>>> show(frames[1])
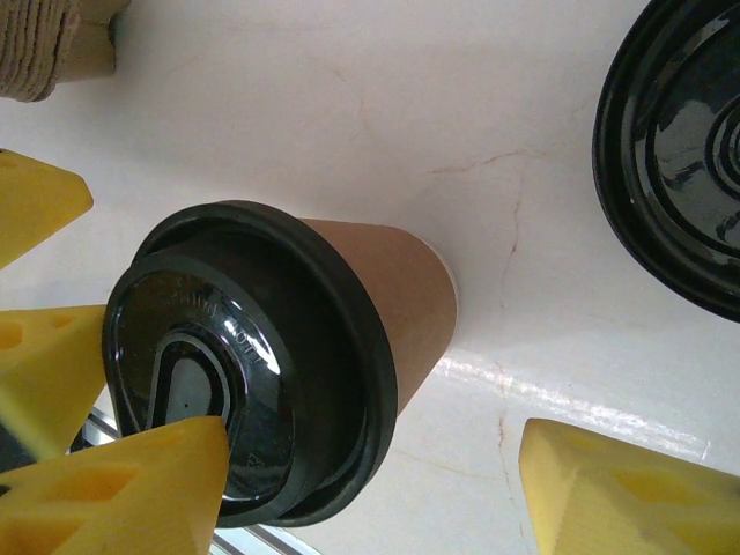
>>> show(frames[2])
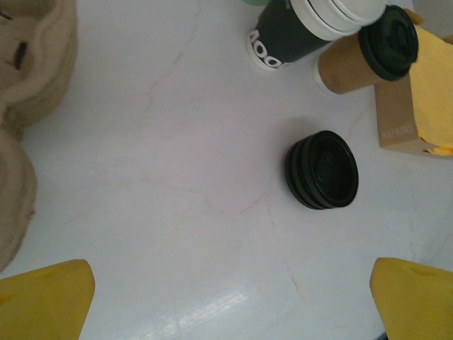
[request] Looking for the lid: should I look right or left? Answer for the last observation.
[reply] right
